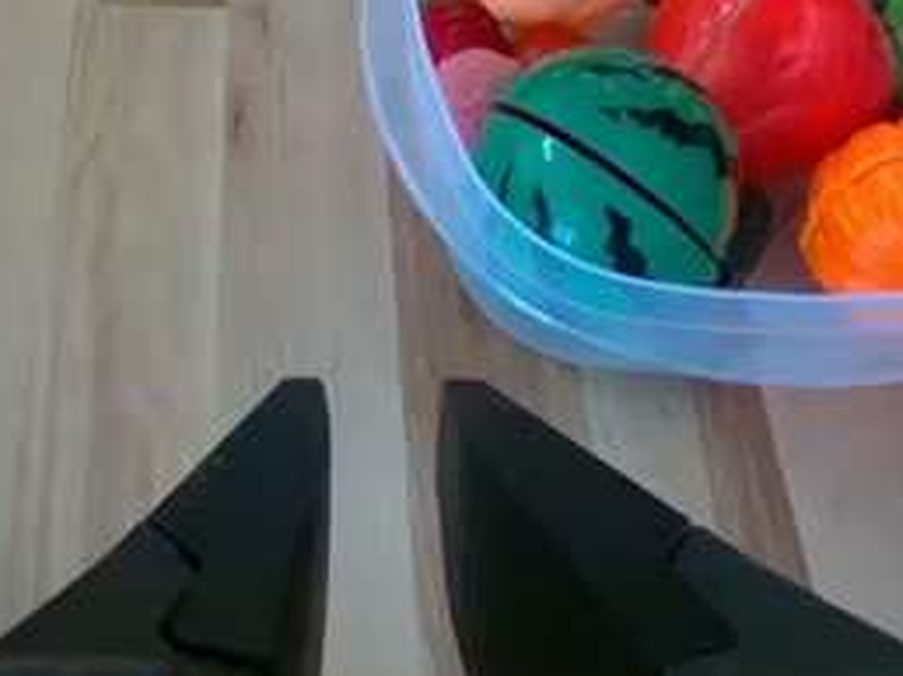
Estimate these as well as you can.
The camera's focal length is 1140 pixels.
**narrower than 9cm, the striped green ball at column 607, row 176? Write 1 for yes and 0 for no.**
1

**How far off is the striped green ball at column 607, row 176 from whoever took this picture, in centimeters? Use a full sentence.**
The estimated depth of the striped green ball at column 607, row 176 from the camera is 24.0cm.

